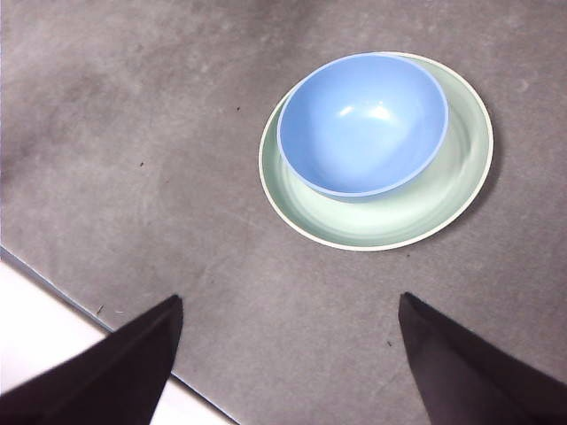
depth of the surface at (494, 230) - 31.9 cm
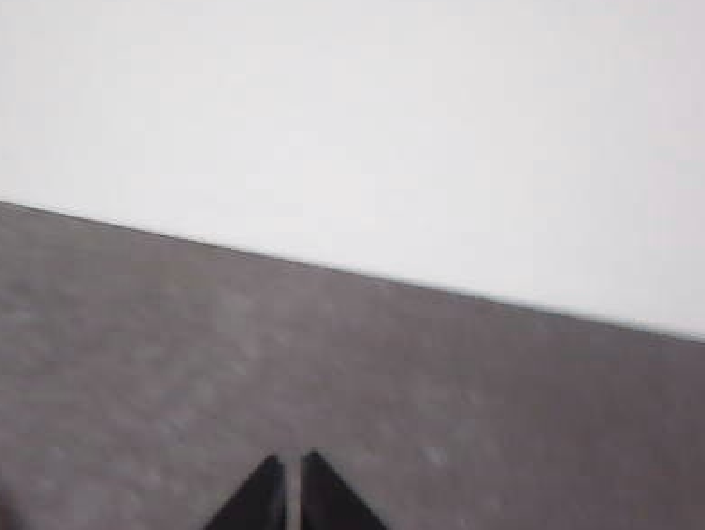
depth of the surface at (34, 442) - 46.1 cm
